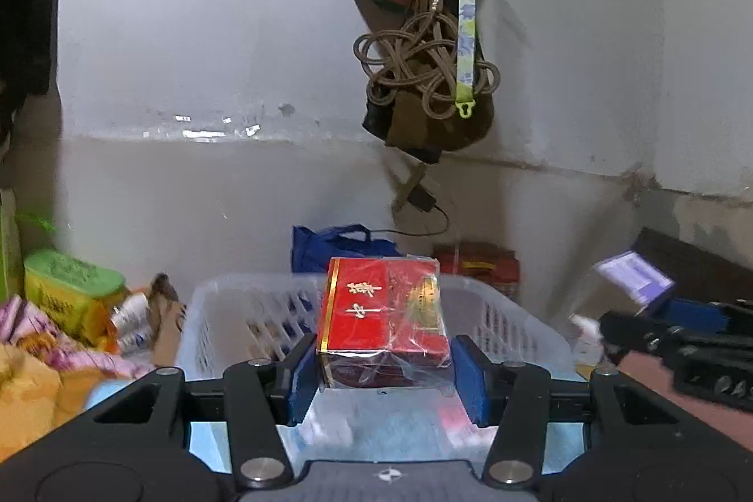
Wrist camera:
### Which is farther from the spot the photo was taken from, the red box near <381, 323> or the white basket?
The white basket.

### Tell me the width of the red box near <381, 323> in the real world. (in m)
0.044 m.

